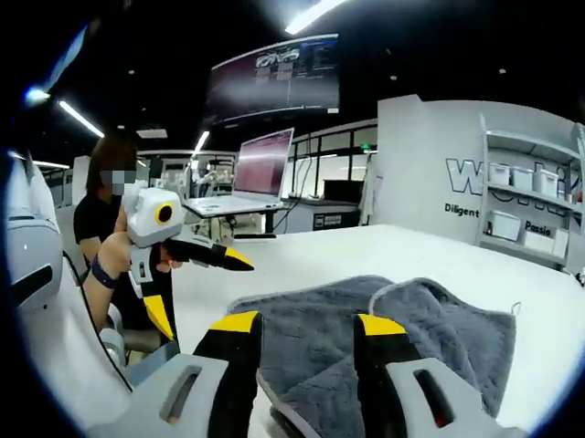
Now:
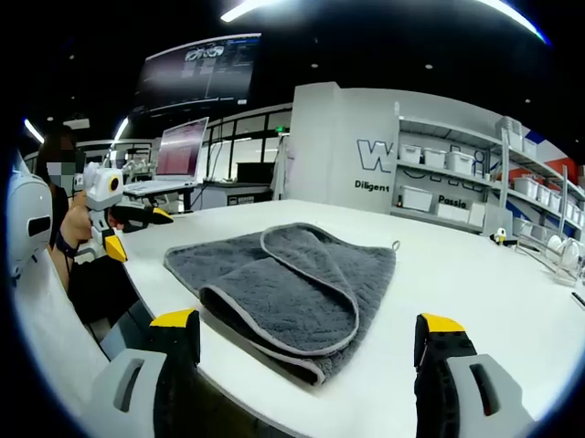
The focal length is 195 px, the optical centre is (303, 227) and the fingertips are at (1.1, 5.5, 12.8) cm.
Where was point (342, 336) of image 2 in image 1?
out of view
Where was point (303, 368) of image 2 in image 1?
out of view
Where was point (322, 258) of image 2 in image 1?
[450, 343]
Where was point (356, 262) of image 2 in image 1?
[478, 338]
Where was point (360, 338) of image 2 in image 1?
out of view
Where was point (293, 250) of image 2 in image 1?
[412, 324]
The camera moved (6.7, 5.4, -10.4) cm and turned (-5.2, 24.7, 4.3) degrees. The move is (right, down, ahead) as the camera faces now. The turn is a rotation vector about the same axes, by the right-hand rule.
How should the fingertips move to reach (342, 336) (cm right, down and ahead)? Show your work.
In image 1: out of view, so can't triangulate
Estimated depth ≈ 16.2 cm
Right of the camera ≈ 3.7 cm
Down from the camera ≈ 10.4 cm
Offset = (right, down, depth) - fingertips = (3.7, 10.4, 16.2) - (1.1, 5.5, 12.8) = (2.6, 4.9, 3.4) cm
Would the fingertips close on that exact spot? no
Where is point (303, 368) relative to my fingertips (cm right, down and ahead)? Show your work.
In image 1: out of view, so can't triangulate
Estimated depth ≈ 13.3 cm
Right of the camera ≈ 0.0 cm
Down from the camera ≈ 11.9 cm
Offset = (right, down, depth) - fingertips = (0.0, 11.9, 13.3) - (1.1, 5.5, 12.8) = (-1.1, 6.4, 0.5) cm
Would the fingertips close on that exact spot? no
